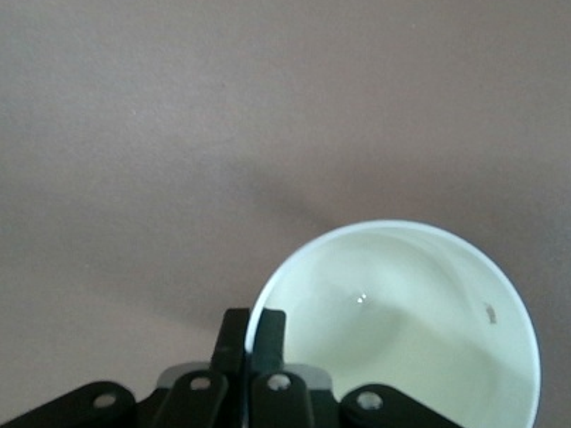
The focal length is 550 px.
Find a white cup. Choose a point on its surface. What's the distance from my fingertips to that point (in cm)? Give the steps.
Where the fingertips would meet: at (252, 361), depth: about 16.4 cm
White cup: at (400, 304), depth: about 20.1 cm
Ahead = object depth - fingertip depth = 20.1 - 16.4 = 3.7 cm
Right of the fingertips: about 5.2 cm
Down from the fingertips: about -0.7 cm
Total distance = sqrt(ahead^2 + right^2 + down^2) = sqrt(3.7^2 + 5.2^2 + (-0.7)^2) = 6.4 cm
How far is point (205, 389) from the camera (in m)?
0.116
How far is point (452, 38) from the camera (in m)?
0.237
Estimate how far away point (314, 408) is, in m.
0.114
